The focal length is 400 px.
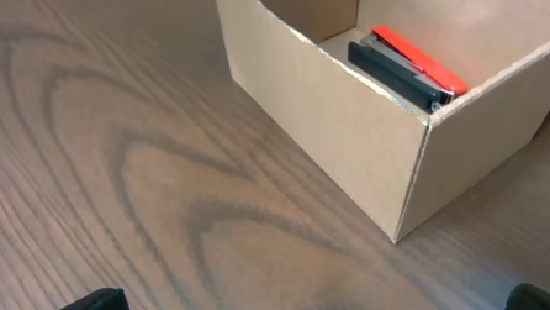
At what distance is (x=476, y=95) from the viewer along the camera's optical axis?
0.162 metres

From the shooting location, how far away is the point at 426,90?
28.2 cm

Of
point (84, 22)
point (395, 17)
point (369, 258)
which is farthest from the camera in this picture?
point (84, 22)

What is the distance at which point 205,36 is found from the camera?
0.383 meters

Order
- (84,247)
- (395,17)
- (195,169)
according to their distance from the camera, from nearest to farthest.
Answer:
(84,247) → (195,169) → (395,17)

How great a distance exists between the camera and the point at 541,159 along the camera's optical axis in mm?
258

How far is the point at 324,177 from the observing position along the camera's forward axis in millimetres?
265

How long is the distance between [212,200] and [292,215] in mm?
53

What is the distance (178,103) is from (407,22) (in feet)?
0.632

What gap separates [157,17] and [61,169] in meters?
0.191

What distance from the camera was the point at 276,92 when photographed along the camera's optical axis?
0.267 m

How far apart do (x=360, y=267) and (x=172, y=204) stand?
4.91 inches

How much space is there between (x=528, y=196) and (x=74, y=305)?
256 mm

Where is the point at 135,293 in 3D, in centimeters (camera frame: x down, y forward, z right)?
(7.6, 22.4, -7.6)

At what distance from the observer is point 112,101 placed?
0.331 meters

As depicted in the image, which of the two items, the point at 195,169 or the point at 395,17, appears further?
the point at 395,17

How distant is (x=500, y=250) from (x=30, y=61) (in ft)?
1.325

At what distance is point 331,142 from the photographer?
23.3 centimetres

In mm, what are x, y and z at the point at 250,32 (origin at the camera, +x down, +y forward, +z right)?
(-76, 253, -14)

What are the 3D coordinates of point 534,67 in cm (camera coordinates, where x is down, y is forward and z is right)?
(-4.1, 17.8, 12.2)

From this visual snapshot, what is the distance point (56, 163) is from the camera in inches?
11.52

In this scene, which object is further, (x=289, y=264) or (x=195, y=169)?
(x=195, y=169)

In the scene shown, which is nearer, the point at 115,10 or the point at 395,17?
the point at 395,17
